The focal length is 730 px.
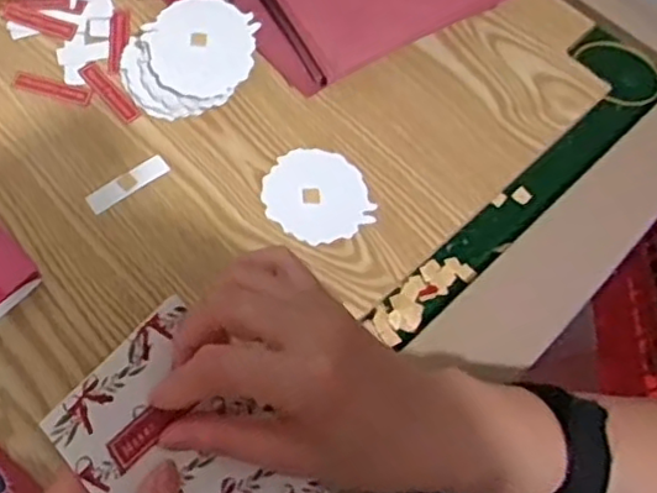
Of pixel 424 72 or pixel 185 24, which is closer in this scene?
pixel 185 24

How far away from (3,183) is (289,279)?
22.8cm

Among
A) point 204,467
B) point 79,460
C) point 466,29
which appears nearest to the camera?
point 79,460

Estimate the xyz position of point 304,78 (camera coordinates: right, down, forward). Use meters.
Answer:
(-0.018, -0.119, 0.517)

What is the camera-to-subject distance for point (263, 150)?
19.34 inches

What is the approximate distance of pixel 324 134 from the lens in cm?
50.5

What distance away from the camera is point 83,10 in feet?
1.637

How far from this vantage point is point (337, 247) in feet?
1.545

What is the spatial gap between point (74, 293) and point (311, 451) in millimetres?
191

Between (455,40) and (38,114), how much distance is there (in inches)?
12.07

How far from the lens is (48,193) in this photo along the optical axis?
1.456 ft

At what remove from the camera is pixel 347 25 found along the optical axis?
1.674ft

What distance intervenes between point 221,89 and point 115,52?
0.090 meters

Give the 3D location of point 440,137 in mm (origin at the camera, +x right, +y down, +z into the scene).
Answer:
(72, -75, 520)

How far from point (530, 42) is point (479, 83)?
2.19 inches

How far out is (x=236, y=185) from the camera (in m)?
0.474

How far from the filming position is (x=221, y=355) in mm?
287

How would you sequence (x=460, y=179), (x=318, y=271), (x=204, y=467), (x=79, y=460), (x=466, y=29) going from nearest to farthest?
(x=79, y=460), (x=204, y=467), (x=318, y=271), (x=460, y=179), (x=466, y=29)

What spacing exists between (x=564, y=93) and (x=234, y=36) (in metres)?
0.235

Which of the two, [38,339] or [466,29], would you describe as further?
[466,29]

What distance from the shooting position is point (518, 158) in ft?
1.728

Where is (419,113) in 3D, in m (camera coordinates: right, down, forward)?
(0.059, -0.093, 0.526)
